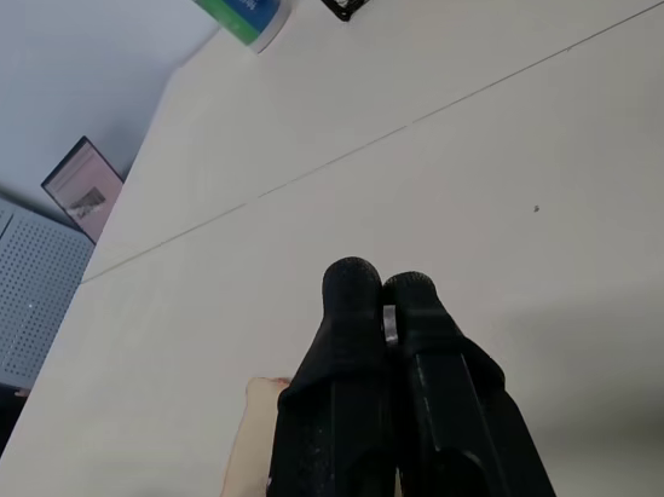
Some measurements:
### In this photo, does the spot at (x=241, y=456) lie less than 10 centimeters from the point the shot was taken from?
No

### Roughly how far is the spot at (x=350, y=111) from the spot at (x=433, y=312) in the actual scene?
Around 25.0 centimeters

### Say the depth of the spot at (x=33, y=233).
Around 136.9 centimeters

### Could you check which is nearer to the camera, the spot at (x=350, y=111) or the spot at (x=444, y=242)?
The spot at (x=444, y=242)

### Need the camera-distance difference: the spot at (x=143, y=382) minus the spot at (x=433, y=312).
Around 27.5 centimeters

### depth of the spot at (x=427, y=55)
Around 27.5 centimeters

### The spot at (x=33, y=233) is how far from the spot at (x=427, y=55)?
Around 143.1 centimeters

